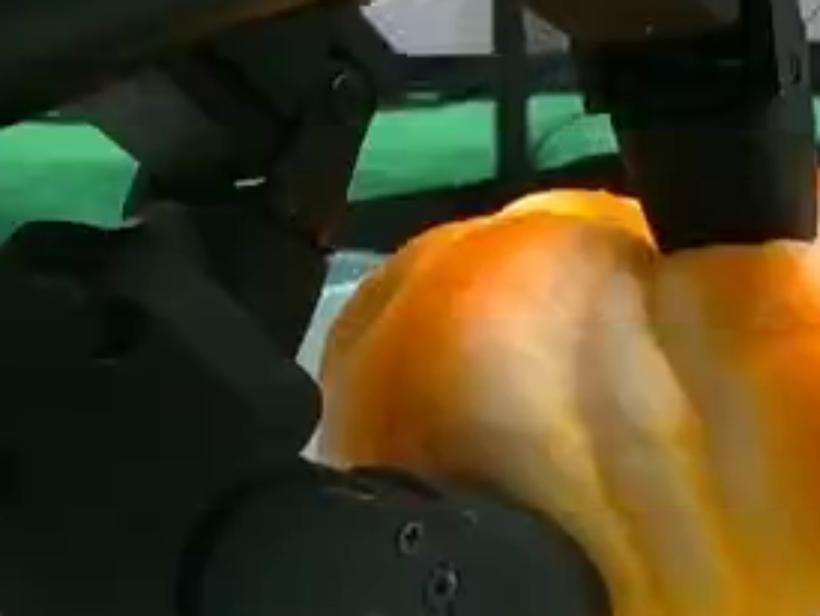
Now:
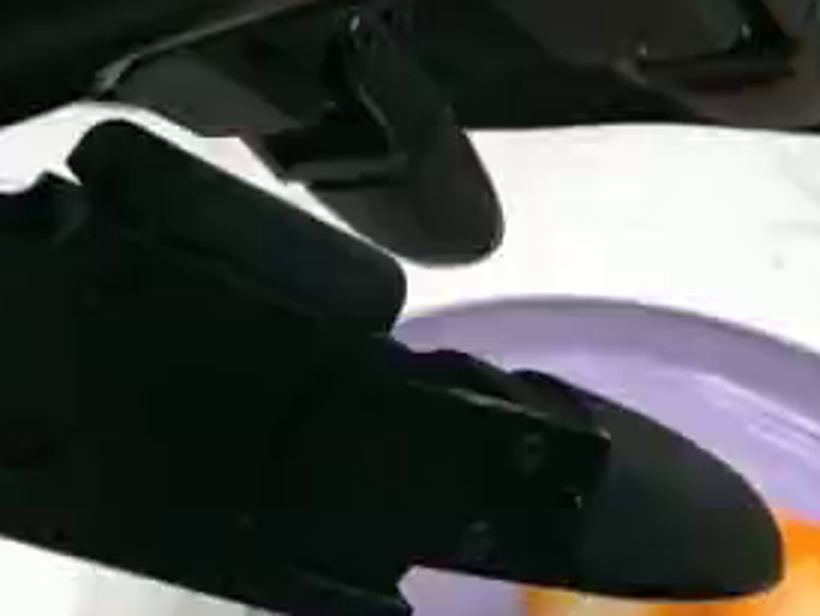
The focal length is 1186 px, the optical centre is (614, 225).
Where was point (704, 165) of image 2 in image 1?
out of view
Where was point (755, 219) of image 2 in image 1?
out of view
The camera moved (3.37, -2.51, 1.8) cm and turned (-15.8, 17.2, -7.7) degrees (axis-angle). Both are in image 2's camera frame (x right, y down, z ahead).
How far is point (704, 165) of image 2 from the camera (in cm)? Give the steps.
In image 1: out of view, so can't triangulate
Depth by eye ≈ 56.6 cm
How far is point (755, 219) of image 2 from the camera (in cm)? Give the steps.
In image 1: out of view, so can't triangulate
Depth by eye ≈ 51.5 cm
